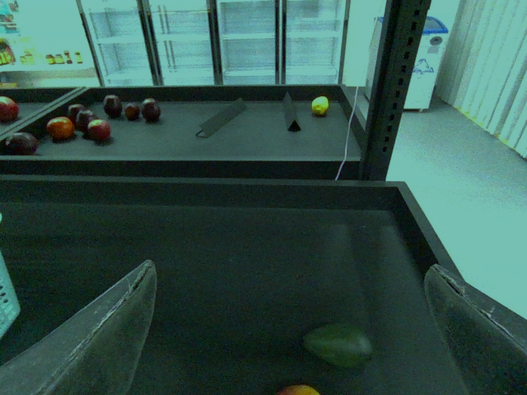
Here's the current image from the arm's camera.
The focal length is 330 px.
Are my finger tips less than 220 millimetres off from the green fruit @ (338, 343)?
no
